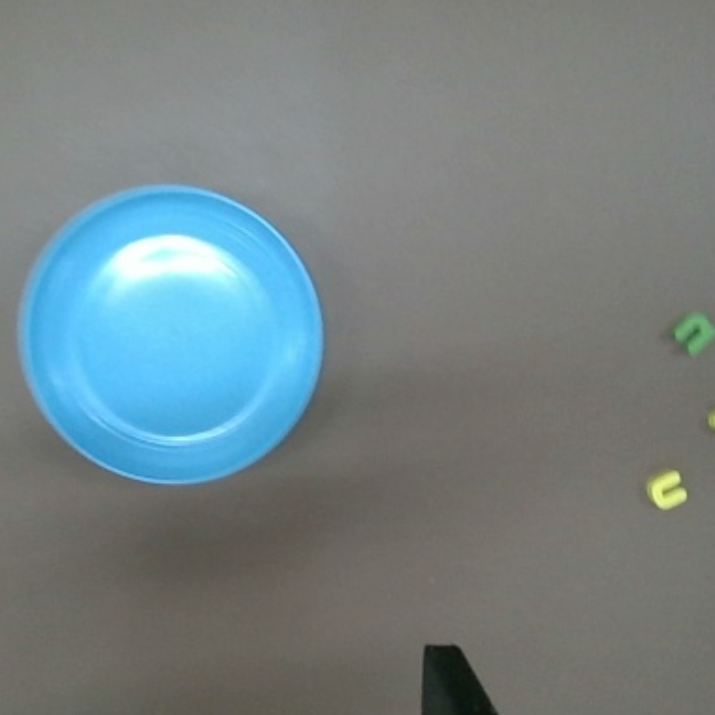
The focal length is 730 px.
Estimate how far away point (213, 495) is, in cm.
52.3
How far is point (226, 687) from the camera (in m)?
0.55
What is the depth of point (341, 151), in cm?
48.9
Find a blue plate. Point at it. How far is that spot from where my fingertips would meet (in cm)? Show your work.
Where the fingertips would meet: pixel (210, 662), depth: about 16.4 cm
Blue plate: pixel (172, 313), depth: about 49.6 cm
Ahead = object depth - fingertip depth = 49.6 - 16.4 = 33.2 cm
Right of the fingertips: about -4.7 cm
Down from the fingertips: about -11.2 cm
Total distance = sqrt(ahead^2 + right^2 + down^2) = sqrt(33.2^2 + (-4.7)^2 + (-11.2)^2) = 35.4 cm
